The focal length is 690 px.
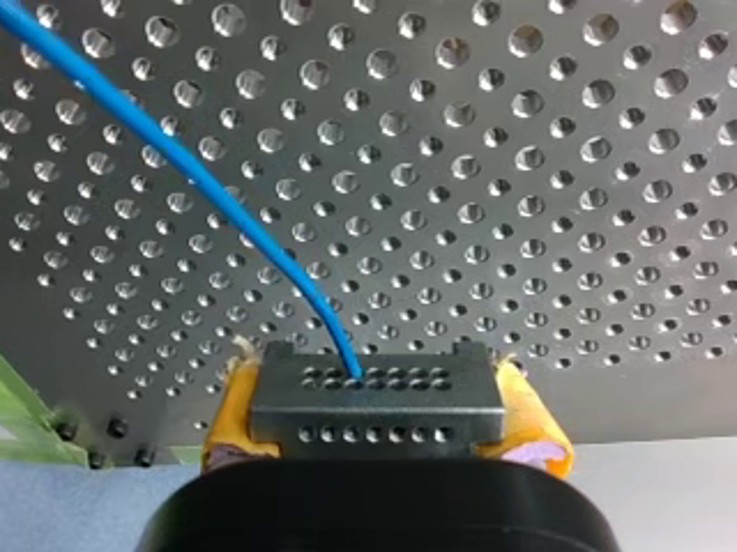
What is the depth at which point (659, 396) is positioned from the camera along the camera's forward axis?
0.313 meters

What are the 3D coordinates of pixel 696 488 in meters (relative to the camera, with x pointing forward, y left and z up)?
(0.399, -0.189, -0.123)

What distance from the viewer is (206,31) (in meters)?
0.200

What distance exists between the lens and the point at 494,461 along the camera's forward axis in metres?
0.085

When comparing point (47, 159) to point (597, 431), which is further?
point (597, 431)

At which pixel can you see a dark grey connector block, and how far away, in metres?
(381, 417), 0.112 metres

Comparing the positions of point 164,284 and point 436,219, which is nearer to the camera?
point 436,219

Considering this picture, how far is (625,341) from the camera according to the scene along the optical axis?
0.287 metres

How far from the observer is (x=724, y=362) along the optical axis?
0.293m

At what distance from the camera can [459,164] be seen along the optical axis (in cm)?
23.0

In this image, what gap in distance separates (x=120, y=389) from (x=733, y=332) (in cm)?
27.3

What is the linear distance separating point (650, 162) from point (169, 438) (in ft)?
0.882

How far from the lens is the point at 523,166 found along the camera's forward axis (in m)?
0.228

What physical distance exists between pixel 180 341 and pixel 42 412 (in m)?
0.105

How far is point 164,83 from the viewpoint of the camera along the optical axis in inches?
8.36

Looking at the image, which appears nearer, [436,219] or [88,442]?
[436,219]

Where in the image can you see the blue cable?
(192, 166)

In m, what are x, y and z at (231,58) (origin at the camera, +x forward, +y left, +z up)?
(0.205, 0.040, 0.064)

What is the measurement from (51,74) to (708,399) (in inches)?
11.52
